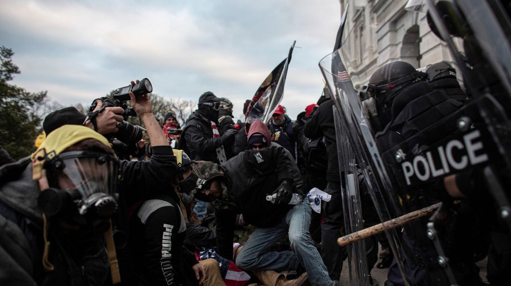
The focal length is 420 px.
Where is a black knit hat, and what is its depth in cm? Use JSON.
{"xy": [62, 119], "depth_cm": 159.3}
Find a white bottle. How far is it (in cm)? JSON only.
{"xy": [292, 201], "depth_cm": 239.2}
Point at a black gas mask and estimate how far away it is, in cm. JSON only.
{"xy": [80, 187], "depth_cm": 108.7}
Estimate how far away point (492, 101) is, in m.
0.85
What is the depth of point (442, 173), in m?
0.95
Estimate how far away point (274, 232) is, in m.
2.41
